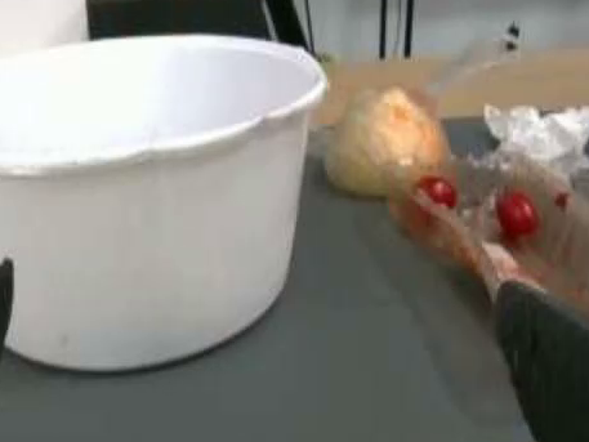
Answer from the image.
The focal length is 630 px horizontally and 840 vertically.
I want the one farther from the camera, the spot at column 353, row 31 or the spot at column 142, row 322.

the spot at column 353, row 31

I want the one farther from the camera, the white bowl at column 125, row 188 or the spot at column 262, row 367.

the spot at column 262, row 367

I want the one farther from the camera, the spot at column 407, row 213 or the spot at column 4, row 253.

the spot at column 407, row 213

I want the one farther from the camera, the spot at column 267, row 151 or the spot at column 432, row 27.

the spot at column 432, row 27

How far do you reckon the white bowl at column 125, row 188 is from the spot at column 432, row 27? Answer in mm. A rough figure will do. Spell it out.

two thousand eight hundred sixty-three millimetres

Estimate how far the spot at column 353, row 31 lies from the spot at column 407, row 213 in the physical scene. Answer in mm. A rough figure will do. Spell it out.

two thousand five hundred twenty-nine millimetres

